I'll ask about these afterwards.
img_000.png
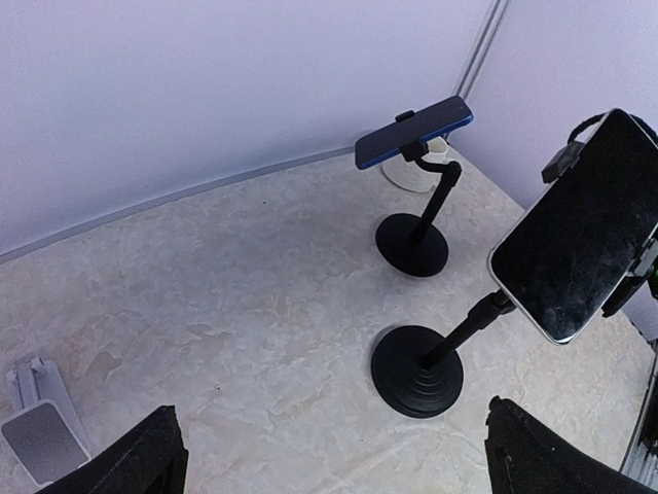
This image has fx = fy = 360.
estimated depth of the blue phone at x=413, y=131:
389 millimeters
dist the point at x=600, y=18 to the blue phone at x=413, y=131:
531 millimeters
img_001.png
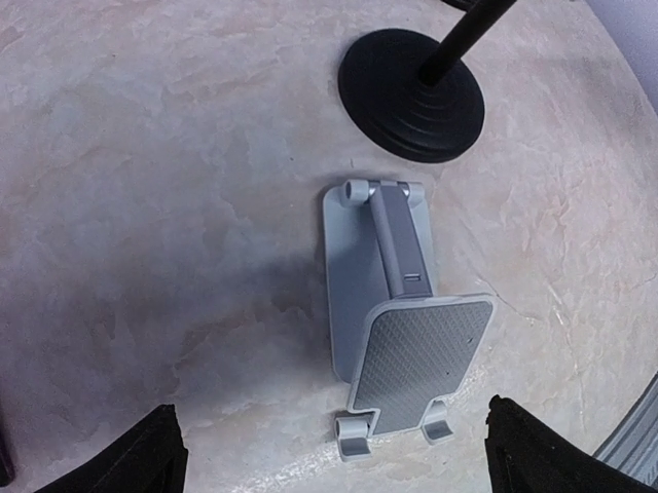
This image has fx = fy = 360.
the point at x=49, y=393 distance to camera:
149 millimeters
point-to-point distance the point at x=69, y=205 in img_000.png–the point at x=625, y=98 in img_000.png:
947 millimeters
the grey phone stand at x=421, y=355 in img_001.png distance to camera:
154 millimeters
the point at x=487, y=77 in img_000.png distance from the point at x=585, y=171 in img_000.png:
689 millimeters
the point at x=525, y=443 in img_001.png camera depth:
74 millimeters
